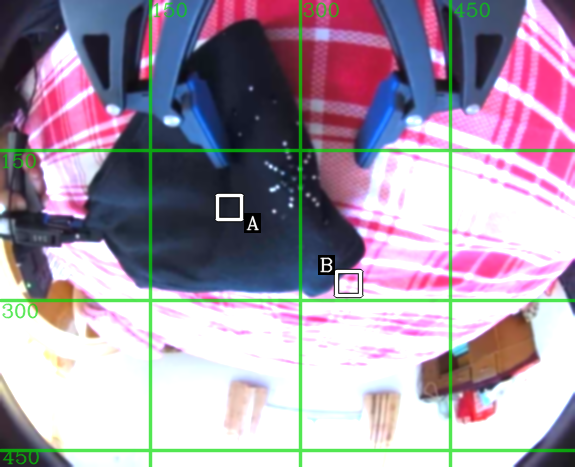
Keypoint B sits 204 mm from the camera.
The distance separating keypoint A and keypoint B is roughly 140 mm.
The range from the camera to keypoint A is 120 mm.
